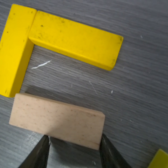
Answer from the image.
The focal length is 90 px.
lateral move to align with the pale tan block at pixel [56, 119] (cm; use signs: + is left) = +2
